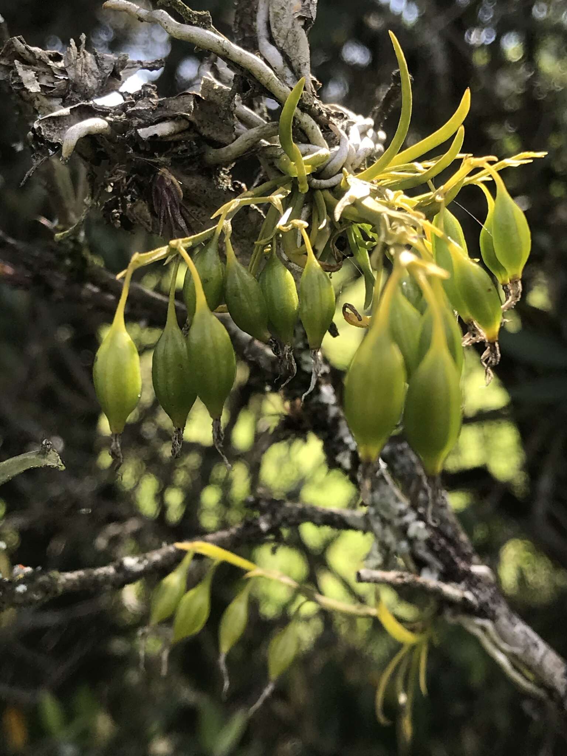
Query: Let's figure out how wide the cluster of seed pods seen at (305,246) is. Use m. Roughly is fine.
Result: 0.08 meters
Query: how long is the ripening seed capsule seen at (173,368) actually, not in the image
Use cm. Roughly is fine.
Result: 3 centimeters
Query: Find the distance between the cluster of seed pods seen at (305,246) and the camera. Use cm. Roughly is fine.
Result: 16 centimeters
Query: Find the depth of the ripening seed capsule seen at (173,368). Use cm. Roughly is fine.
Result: 16 centimeters
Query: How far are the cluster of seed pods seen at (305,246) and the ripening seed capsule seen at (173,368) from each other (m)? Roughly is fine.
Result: 0.03 meters
